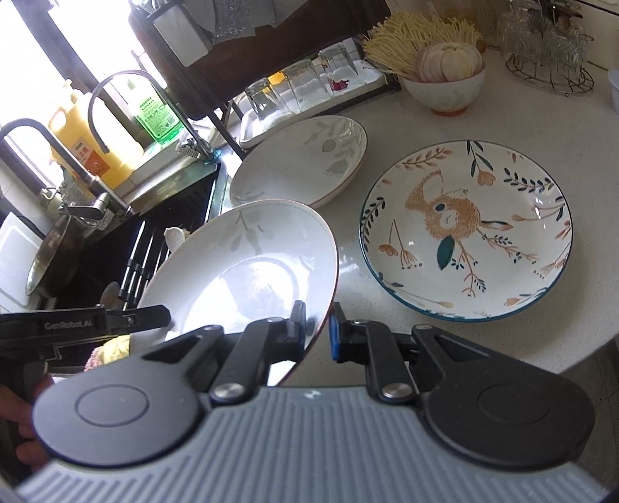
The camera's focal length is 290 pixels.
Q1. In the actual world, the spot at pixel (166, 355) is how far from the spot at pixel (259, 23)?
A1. 17 in

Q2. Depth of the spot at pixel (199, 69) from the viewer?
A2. 16 in

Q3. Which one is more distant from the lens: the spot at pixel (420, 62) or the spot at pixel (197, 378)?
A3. the spot at pixel (420, 62)

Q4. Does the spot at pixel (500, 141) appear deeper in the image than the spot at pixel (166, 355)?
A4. yes

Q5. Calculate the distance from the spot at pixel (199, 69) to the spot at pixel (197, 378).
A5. 20 in

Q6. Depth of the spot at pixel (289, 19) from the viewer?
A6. 14 in

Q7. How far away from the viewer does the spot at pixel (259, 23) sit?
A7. 12 in

